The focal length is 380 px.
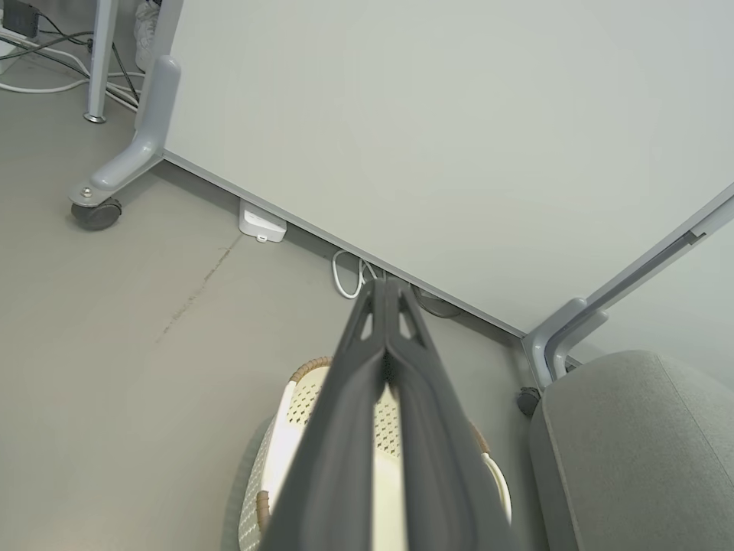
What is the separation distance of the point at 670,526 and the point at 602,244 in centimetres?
50.6

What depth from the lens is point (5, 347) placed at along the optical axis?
0.46 meters

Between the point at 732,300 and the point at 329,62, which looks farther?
the point at 732,300

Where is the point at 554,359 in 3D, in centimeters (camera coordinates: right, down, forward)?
(48.0, 21.5, 92.5)

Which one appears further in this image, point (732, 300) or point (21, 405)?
point (732, 300)

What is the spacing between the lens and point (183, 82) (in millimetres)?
629

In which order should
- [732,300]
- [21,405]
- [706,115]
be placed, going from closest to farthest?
[21,405] < [706,115] < [732,300]

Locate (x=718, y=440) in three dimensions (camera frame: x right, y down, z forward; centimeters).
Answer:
(46.7, 22.1, 45.2)

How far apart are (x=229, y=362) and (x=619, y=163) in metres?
0.74

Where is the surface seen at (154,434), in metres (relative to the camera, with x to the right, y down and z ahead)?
(-0.260, 0.195, 0.475)

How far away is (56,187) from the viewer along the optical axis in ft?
2.09

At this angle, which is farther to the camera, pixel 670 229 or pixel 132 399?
pixel 670 229

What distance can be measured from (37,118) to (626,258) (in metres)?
1.21

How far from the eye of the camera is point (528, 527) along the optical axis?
63.5 cm

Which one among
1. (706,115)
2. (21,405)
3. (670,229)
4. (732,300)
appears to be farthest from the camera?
(732,300)

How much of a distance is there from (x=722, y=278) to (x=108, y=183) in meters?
1.22

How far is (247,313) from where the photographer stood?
660 mm

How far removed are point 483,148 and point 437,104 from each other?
113mm

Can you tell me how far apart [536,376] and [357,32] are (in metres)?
0.80

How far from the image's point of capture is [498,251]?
778mm

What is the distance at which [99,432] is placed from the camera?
17.71 inches

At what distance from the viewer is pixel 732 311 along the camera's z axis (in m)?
0.81

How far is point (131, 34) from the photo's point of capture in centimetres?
109.0
